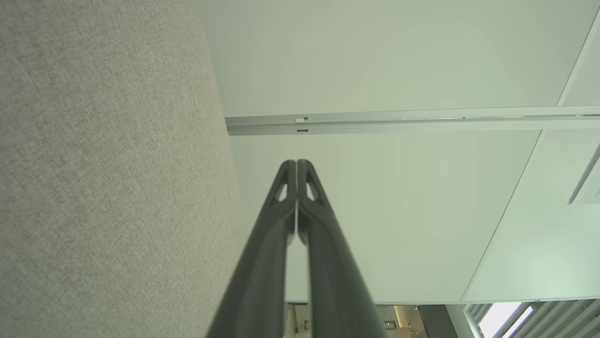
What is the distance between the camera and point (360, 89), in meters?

In camera coordinates, point (360, 89) has a depth of 0.714 meters.

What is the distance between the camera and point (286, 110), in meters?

In camera coordinates, point (286, 110) has a depth of 0.760 meters.

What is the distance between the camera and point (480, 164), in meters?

In camera coordinates, point (480, 164) has a depth of 0.843 meters.

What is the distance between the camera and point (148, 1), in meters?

In camera coordinates, point (148, 1) has a depth of 0.211 meters.

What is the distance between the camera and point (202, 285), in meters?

In camera coordinates, point (202, 285) has a depth of 0.323 meters.

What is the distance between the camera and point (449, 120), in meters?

In camera coordinates, point (449, 120) has a depth of 0.760 meters.

